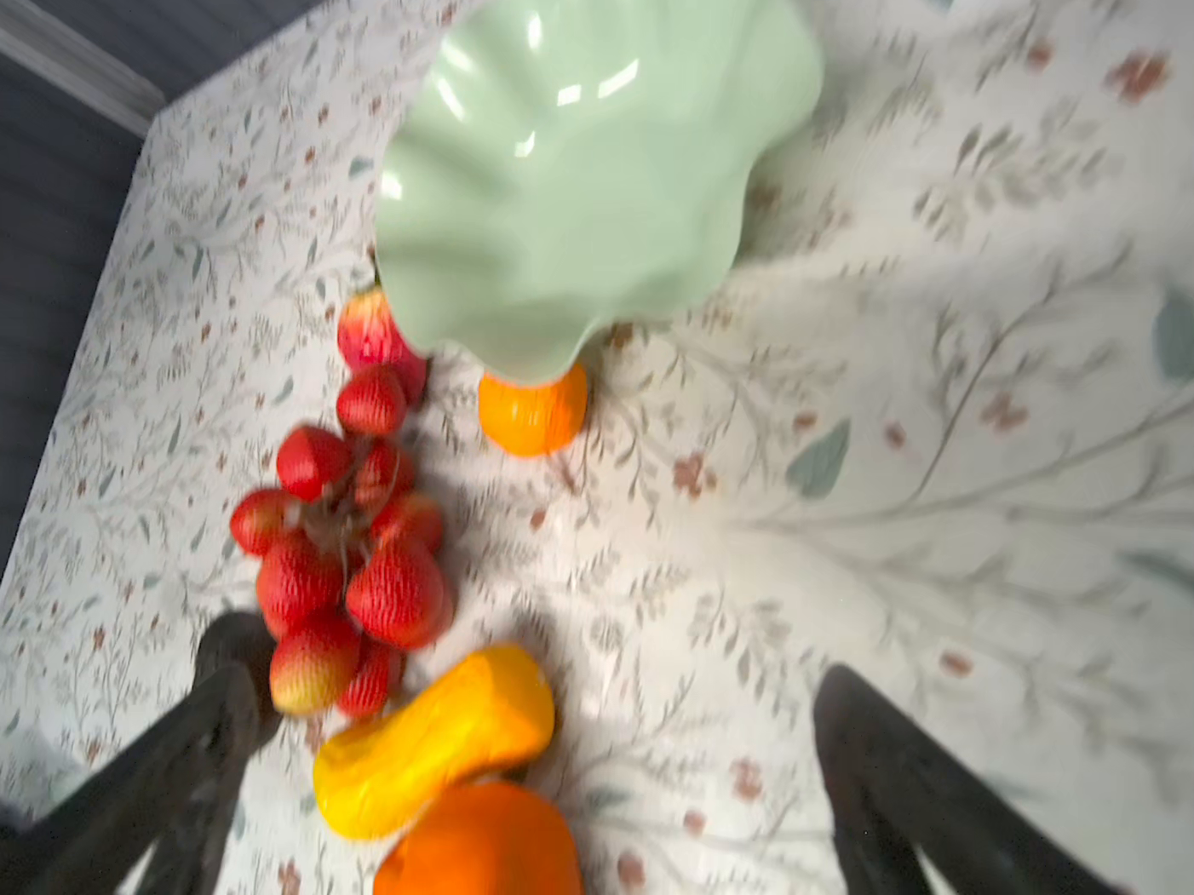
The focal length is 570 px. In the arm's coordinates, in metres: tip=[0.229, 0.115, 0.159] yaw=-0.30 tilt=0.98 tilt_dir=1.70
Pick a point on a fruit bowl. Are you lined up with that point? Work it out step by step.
Fruit bowl: pixel (588, 139)
Going straight down, the gripper lands at: (748, 653)
Gap right in the image ≈ -0.051 m
Gap up in the image ≈ 0.251 m
Image right, in the arm's axes = (cos(yaw), sin(yaw)) = (cos(-0.30), sin(-0.30)) = (0.955, -0.296)
Image up, in the arm's axes = (-sin(yaw), cos(yaw)) = (0.296, 0.955)
Move = gap right × image right + gap up × image up = -0.051 × (0.955, -0.296) + 0.251 × (0.296, 0.955) = (0.026, 0.255) m
Goal = tip + move = (0.229, 0.115) + (0.026, 0.255) = (0.255, 0.370) m
Length of the move = √(0.026² + 0.255²) = 0.256 m
Lined up (within 0.02 m)? 0.256 ≥ 0.02, so no
